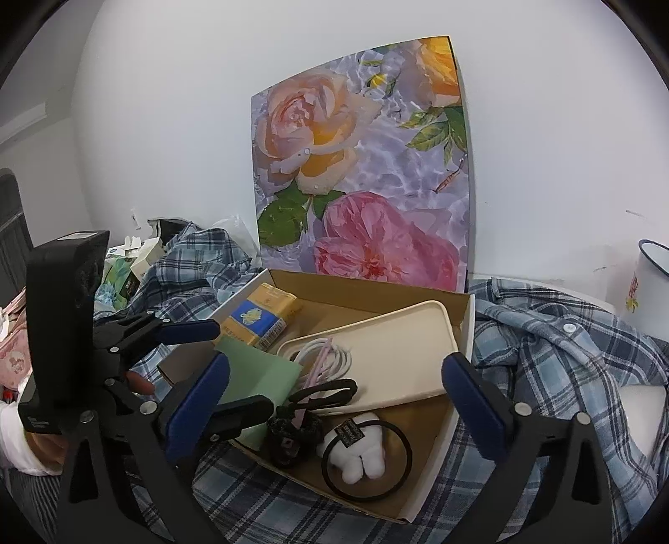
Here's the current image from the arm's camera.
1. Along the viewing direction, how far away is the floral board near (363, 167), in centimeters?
25.8 cm
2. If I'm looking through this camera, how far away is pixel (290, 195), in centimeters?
32.6 cm
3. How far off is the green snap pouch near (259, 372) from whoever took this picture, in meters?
0.172 m
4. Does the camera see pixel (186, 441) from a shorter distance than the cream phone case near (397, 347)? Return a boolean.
true
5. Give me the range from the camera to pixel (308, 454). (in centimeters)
14.4 cm
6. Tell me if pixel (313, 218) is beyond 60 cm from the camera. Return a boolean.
false
